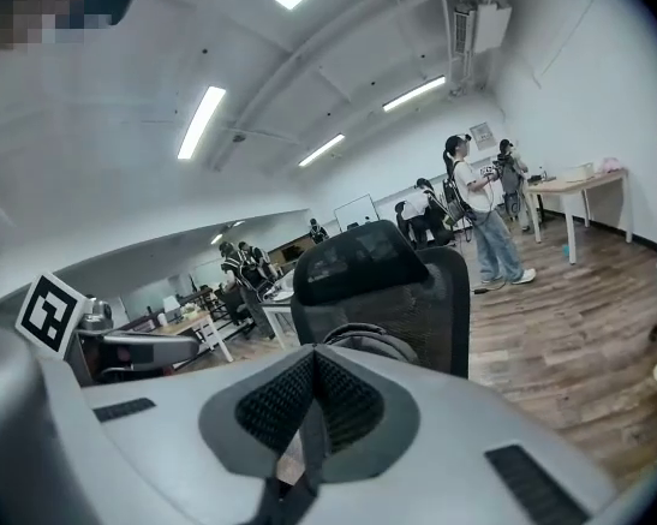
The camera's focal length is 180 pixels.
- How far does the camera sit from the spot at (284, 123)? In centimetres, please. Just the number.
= 316.5
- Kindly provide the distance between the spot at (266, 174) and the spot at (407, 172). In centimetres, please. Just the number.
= 385.4
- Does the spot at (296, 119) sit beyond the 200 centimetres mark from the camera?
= yes
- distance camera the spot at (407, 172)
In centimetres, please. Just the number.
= 423.2
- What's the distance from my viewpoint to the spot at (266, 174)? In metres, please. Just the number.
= 4.712
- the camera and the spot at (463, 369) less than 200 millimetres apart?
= no
